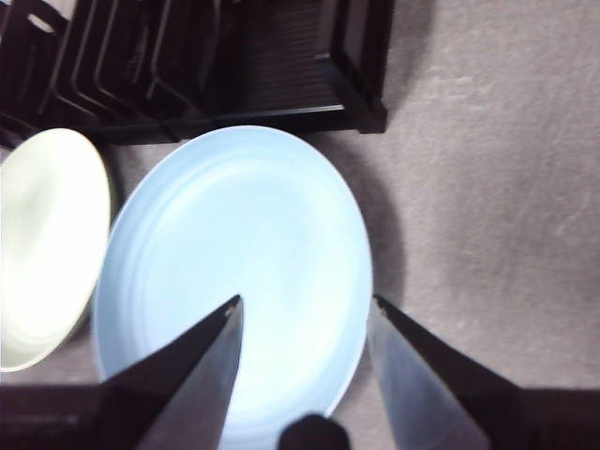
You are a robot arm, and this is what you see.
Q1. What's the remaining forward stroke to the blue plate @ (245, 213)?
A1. 15.5 centimetres more.

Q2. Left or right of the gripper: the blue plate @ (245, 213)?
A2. Hmm, left.

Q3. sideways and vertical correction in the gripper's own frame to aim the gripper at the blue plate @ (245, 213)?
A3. Move the gripper 4.2 centimetres to the left and 2.5 centimetres down.

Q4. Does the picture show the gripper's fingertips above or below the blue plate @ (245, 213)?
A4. The gripper's fingertips appear below the blue plate @ (245, 213) in the picture.

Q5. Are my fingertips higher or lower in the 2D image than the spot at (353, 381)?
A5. In the 2D image, the fingertips appear higher than the spot at (353, 381).

